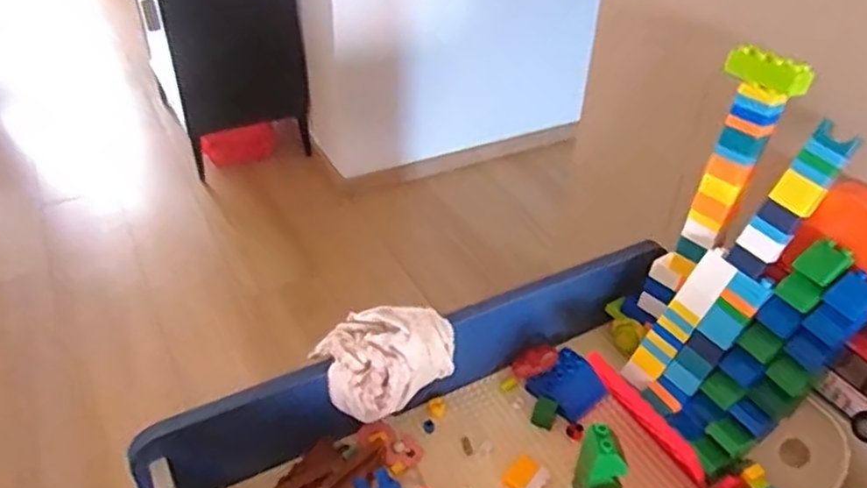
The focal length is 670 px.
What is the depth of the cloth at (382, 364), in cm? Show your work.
Endpoints: (308, 358), (453, 358)
Actual span ≈ 12.9 cm
Apparent span = 453 - 308 = 145 px
Depth = focal length * actual span / apparent span = 670 * 12.9 / 145 = 59.6 cm
